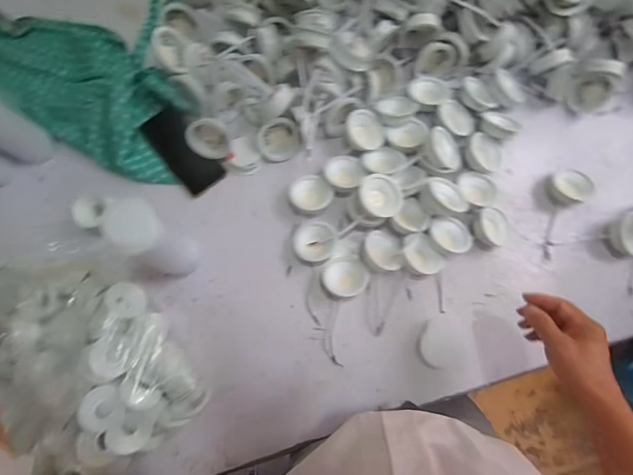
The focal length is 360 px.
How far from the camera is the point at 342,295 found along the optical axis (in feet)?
1.89

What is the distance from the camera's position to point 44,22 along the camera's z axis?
67.0 cm

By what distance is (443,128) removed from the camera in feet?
2.01

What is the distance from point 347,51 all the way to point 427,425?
1.749ft

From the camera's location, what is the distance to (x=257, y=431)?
0.56 meters

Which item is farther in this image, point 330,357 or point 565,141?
point 565,141

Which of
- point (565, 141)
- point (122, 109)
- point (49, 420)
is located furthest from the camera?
point (565, 141)

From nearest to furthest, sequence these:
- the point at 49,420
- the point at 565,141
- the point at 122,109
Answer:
the point at 49,420, the point at 122,109, the point at 565,141

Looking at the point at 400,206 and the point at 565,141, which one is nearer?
the point at 400,206

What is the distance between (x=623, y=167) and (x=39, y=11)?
1.11m

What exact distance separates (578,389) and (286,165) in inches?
20.12

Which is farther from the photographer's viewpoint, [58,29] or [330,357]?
[58,29]

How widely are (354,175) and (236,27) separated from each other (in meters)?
0.32

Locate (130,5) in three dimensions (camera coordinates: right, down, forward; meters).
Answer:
(-0.365, -0.453, 0.709)

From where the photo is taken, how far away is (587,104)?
657 mm

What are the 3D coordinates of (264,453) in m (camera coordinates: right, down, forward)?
(-0.081, 0.339, 0.559)

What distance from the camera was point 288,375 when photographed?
57.9 cm

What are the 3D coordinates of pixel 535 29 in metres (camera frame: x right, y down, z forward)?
(0.380, -0.361, 0.631)

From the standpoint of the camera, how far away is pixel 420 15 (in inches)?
23.98

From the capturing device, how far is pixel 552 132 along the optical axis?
0.67 metres

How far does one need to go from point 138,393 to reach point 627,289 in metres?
0.79

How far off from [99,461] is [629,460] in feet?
2.08

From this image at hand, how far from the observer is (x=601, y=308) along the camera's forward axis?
23.60 inches
